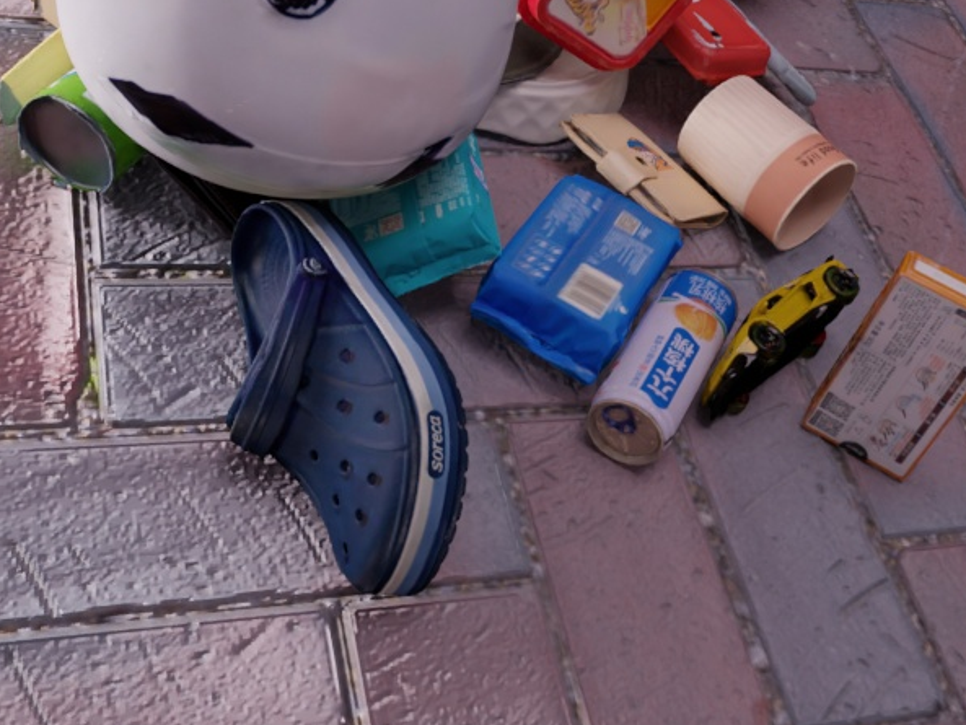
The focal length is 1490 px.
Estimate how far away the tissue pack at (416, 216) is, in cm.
92.4
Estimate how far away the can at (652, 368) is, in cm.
92.0
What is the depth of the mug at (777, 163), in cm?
109.1
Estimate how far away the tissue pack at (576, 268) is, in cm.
95.3
